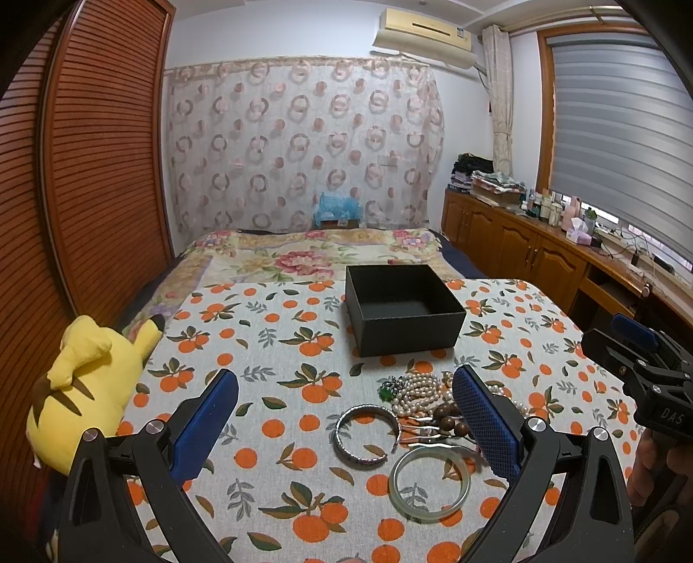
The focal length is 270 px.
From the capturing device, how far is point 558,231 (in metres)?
1.24

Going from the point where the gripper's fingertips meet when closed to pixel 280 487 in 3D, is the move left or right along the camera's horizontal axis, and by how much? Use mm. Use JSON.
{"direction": "left", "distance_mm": 53}

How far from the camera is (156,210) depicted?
98.2 centimetres

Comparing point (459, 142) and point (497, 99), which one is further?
point (459, 142)

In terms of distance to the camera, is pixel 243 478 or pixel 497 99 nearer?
pixel 243 478

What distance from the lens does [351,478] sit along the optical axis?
182 millimetres

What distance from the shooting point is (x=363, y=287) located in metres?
0.39

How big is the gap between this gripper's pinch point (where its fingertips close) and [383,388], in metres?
0.15

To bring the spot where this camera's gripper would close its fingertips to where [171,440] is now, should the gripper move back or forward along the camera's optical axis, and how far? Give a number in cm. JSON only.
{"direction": "back", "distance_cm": 7.1}

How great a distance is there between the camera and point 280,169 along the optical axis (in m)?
1.90

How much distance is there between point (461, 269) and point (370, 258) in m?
0.45

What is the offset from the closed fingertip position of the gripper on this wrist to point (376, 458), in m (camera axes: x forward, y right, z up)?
(0.063, 0.026, -0.104)

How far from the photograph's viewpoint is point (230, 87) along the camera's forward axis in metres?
1.46

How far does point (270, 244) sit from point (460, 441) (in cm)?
133.4

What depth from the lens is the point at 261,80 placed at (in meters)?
1.49

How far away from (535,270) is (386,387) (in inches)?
58.95

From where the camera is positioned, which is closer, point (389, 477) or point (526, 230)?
point (389, 477)

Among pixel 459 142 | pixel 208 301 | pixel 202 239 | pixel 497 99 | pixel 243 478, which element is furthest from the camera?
pixel 459 142

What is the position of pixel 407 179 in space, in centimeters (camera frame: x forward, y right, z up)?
(206.7, 52.1, 97.2)

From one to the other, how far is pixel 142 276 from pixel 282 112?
1.59m

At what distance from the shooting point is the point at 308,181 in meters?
2.00

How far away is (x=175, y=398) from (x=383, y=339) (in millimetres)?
245

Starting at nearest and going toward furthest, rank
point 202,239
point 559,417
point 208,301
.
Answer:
point 559,417, point 208,301, point 202,239

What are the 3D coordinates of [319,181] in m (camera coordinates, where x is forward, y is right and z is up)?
(2.020, -0.214, 0.922)

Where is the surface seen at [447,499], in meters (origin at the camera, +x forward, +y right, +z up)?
(0.160, 0.083, -0.169)

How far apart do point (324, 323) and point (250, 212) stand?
196.9 centimetres

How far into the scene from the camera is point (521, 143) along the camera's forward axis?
156.9 cm
